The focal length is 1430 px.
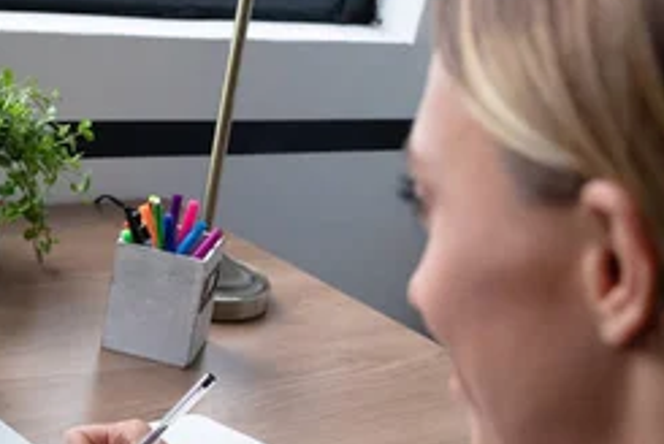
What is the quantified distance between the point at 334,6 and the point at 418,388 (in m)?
0.83

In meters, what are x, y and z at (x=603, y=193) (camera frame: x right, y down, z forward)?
(0.10, -0.01, 0.53)

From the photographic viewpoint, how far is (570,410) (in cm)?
59

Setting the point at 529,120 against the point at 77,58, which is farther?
the point at 77,58

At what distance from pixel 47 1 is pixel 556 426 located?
127 cm

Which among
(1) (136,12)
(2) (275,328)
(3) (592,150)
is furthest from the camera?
(1) (136,12)

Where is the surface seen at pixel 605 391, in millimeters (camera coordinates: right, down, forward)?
(109, 68, 581)

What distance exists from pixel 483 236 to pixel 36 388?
0.70 m

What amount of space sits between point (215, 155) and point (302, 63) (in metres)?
0.44

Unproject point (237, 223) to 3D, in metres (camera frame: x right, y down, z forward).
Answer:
(-0.13, 0.00, 1.91)

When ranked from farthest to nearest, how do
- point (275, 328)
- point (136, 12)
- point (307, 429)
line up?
1. point (136, 12)
2. point (275, 328)
3. point (307, 429)

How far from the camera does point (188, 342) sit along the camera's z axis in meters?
1.29

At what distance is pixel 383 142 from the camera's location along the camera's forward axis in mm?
2039

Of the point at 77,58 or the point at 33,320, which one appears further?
the point at 77,58

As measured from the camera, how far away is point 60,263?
1512mm

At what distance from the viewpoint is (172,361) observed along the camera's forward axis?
4.27ft

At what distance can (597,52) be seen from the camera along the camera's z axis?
0.53m

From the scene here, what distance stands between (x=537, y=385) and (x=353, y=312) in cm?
95

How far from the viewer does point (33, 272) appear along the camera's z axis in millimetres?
1479

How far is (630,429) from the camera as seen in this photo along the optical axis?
23.0 inches

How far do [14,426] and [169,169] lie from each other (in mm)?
700

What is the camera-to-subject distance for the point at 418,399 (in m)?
1.33

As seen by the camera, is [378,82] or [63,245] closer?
[63,245]
